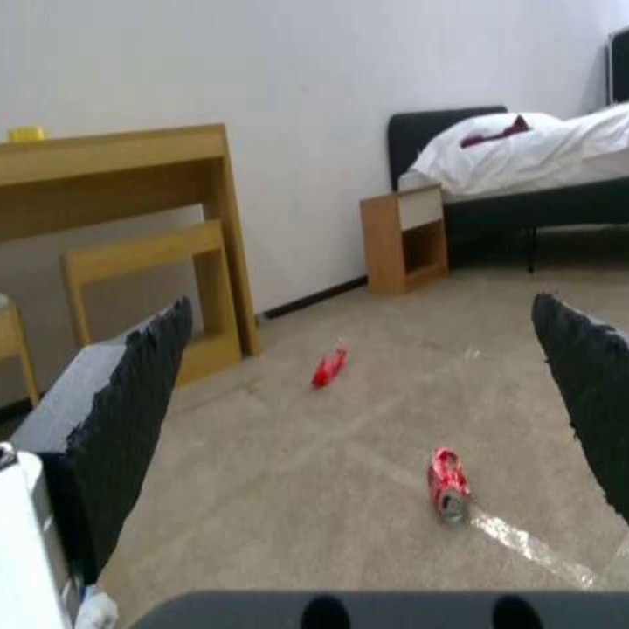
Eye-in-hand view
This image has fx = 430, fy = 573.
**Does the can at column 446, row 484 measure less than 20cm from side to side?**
yep

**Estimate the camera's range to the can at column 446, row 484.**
78.6cm

